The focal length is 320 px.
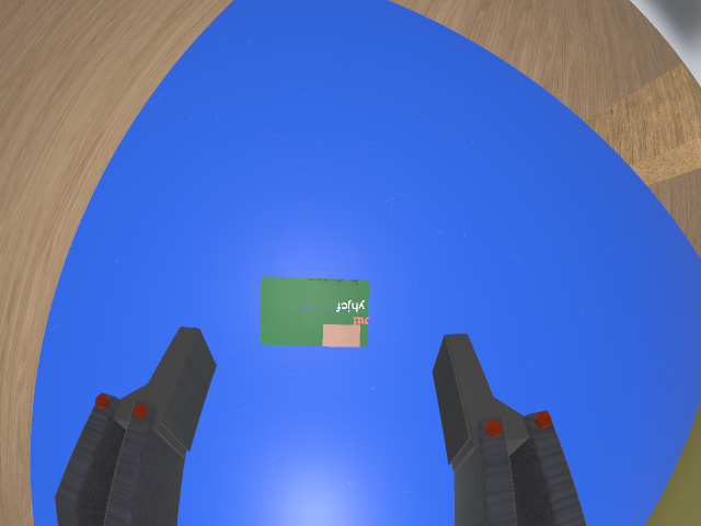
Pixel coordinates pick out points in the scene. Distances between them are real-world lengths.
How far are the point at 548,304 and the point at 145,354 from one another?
0.382 metres

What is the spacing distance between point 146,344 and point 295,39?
1.051 feet

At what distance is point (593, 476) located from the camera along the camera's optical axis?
0.910ft

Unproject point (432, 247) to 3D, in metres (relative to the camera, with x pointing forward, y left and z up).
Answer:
(0.266, -0.070, 0.014)

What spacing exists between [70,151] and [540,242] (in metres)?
1.585

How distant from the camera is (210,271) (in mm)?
239

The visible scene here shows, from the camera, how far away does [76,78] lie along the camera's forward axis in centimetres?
93.7

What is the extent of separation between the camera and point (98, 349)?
217mm

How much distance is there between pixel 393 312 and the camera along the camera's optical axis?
25.6 cm

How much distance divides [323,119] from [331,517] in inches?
14.47

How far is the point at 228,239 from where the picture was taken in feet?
0.796

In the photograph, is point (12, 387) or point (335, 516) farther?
point (12, 387)

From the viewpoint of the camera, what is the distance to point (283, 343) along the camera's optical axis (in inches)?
9.50

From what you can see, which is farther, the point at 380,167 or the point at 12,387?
the point at 12,387

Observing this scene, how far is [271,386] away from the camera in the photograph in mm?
238

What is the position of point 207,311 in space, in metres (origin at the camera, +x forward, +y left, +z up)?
(0.236, 0.114, -0.039)

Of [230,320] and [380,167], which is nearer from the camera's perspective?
[230,320]
